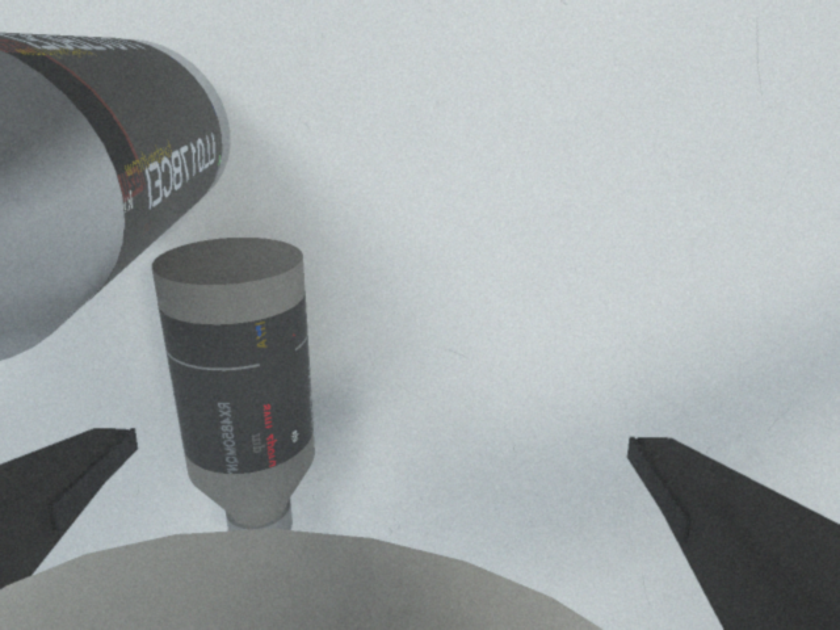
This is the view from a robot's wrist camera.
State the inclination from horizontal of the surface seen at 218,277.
90°
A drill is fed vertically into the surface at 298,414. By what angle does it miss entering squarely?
60°
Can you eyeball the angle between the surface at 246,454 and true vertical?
81°
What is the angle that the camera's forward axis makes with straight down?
25°
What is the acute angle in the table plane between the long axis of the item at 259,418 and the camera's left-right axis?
88°
